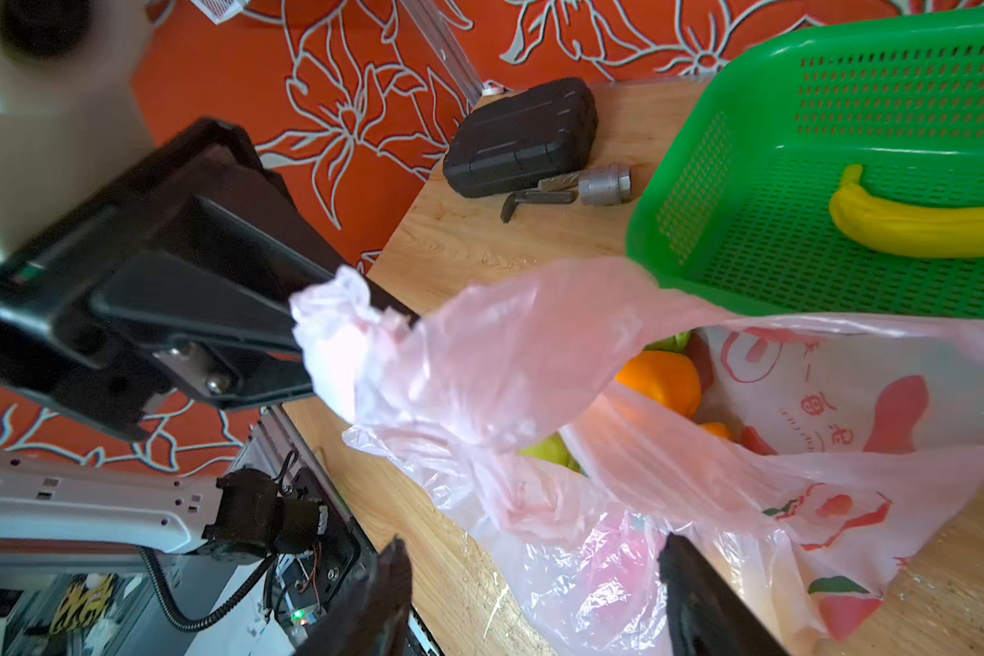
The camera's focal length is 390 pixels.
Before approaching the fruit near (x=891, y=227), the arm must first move 11 inches right and 1 inch up.
